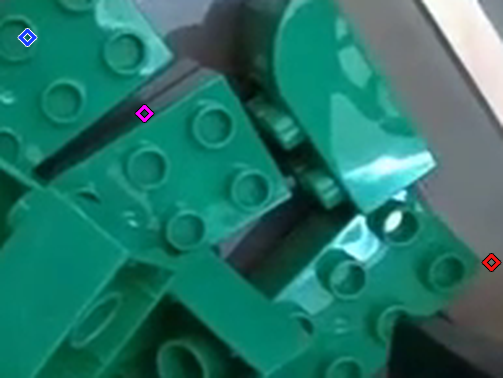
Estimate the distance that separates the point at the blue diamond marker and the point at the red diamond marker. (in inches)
5.2 inches
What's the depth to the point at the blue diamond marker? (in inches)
6.3 inches
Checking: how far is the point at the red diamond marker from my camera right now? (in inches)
9.0 inches
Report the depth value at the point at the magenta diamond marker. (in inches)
7.1 inches
